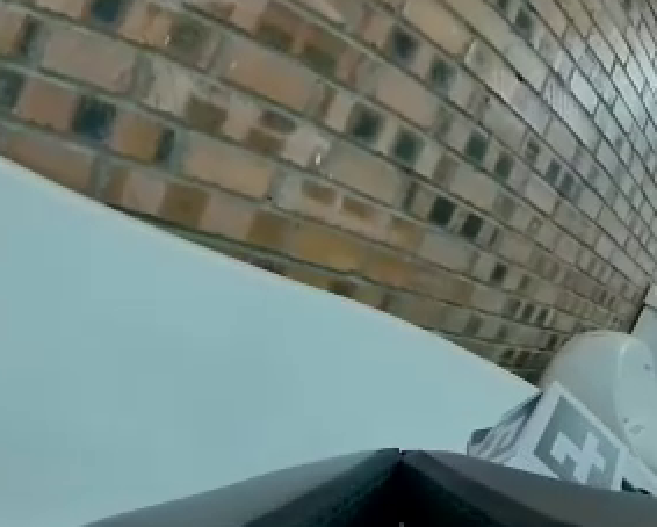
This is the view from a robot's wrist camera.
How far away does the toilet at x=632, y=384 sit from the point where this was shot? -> Around 64 centimetres.
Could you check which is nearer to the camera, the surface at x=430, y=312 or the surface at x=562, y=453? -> The surface at x=562, y=453 is the nearer one.
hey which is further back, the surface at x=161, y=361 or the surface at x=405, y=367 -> The surface at x=405, y=367 is further.
